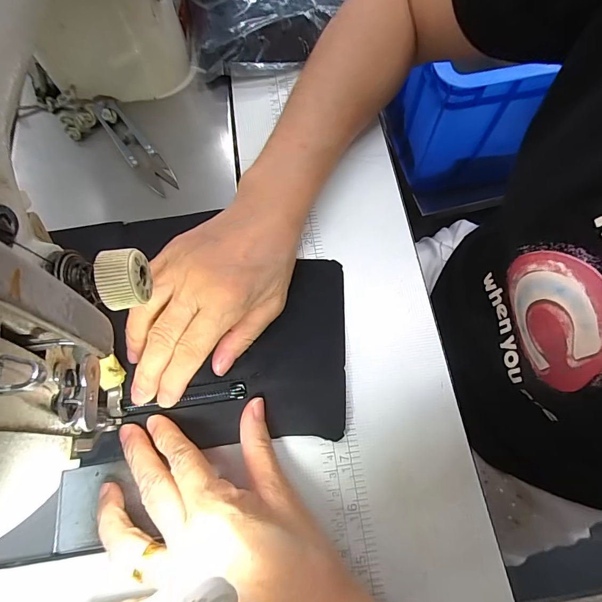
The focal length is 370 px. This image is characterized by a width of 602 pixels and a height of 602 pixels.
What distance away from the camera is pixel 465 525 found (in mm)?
206

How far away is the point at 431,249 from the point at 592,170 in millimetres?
266

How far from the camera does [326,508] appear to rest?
8.27 inches

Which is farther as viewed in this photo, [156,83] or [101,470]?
[156,83]

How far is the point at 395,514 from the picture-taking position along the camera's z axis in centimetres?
20.7

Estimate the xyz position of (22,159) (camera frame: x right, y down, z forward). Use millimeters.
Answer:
(-229, -116, 302)

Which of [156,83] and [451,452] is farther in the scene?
[156,83]

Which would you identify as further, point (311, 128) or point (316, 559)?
point (311, 128)

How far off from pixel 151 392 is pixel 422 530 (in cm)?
17.4

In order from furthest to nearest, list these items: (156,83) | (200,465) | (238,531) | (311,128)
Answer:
1. (156,83)
2. (311,128)
3. (200,465)
4. (238,531)

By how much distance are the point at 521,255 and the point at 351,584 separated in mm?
198

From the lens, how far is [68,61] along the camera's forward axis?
0.274 m

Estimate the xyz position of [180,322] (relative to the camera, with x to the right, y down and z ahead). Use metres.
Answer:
(-0.068, 0.012, 0.207)

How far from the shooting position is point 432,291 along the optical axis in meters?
0.423

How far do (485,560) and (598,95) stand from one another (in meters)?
0.256

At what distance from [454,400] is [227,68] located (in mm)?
310

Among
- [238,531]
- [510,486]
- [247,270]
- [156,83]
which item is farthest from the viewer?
[510,486]

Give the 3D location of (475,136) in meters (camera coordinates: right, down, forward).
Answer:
(0.228, -0.215, 0.481)

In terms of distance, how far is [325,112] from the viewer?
24.6cm

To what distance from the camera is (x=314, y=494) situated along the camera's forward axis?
0.213 m

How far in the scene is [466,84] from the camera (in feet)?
1.239

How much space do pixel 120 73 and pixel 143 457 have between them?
28.4 centimetres

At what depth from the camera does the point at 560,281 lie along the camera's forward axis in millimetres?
204
